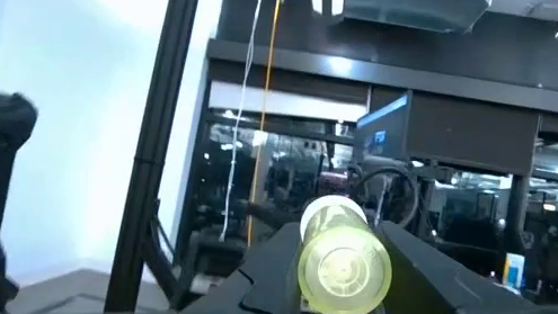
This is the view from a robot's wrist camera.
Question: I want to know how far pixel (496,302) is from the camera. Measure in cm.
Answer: roughly 5.6 centimetres

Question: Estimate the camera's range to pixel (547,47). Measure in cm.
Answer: roughly 322.2 centimetres

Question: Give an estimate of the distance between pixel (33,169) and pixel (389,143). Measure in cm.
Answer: roughly 293.1 centimetres

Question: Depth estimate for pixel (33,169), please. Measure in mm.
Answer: roughly 2939 millimetres

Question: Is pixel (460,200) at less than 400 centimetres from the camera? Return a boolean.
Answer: true

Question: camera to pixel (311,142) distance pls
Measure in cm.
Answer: roughly 363.9 centimetres

